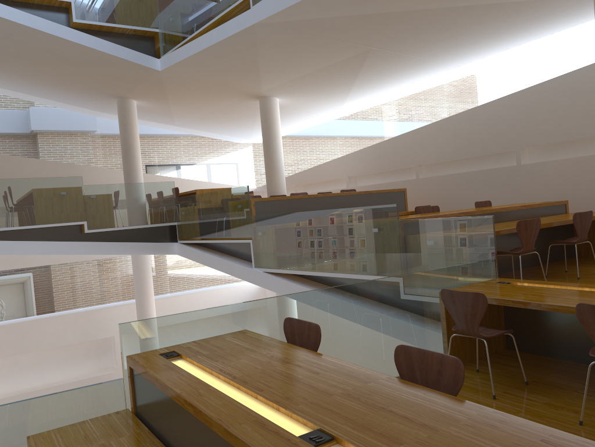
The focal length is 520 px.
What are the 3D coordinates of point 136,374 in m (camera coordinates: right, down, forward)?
(-0.88, 0.82, 2.80)

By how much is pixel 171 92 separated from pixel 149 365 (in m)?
9.20

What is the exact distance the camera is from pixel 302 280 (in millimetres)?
6937

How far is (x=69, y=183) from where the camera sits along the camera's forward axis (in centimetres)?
864

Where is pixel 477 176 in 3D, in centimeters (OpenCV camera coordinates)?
(313, -81, 893)

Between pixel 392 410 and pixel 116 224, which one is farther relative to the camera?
pixel 116 224

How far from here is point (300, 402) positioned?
6.48 ft

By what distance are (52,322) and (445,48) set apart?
35.1 ft

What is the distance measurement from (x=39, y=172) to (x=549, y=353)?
11909 millimetres

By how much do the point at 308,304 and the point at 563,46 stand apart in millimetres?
6418

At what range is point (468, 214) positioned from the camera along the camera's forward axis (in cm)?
595

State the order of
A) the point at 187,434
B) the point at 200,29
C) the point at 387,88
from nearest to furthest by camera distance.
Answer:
1. the point at 187,434
2. the point at 200,29
3. the point at 387,88

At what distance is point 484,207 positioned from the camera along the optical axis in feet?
23.3

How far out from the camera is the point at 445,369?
211 centimetres

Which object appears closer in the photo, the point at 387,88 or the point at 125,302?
the point at 387,88

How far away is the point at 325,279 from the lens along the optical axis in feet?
22.0

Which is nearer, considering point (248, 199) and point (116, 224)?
point (248, 199)

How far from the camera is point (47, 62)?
988 cm

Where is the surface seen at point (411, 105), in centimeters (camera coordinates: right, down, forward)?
(226, -234, 1024)

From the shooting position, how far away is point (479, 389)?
356 centimetres

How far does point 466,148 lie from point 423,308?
5.73 m

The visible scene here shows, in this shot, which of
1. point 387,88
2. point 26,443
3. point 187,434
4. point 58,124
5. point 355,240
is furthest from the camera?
point 58,124

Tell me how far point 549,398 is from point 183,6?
26.3ft
